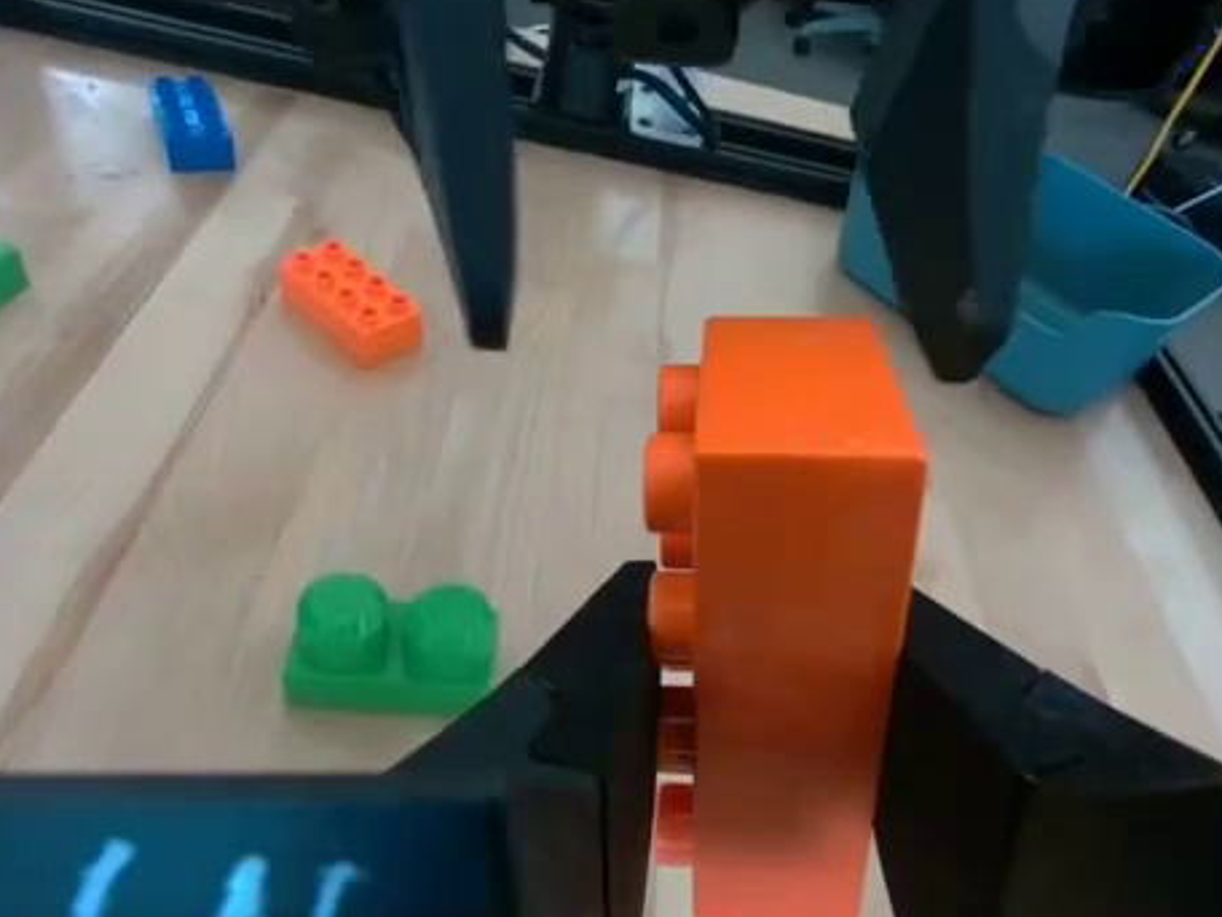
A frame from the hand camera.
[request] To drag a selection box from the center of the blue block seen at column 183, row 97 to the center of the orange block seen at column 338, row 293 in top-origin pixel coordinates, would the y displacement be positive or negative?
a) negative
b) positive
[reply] b) positive
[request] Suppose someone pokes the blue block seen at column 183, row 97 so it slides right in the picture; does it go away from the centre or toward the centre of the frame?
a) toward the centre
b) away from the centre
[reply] a) toward the centre
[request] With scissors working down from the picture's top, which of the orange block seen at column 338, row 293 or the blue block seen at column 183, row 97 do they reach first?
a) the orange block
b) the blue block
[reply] b) the blue block
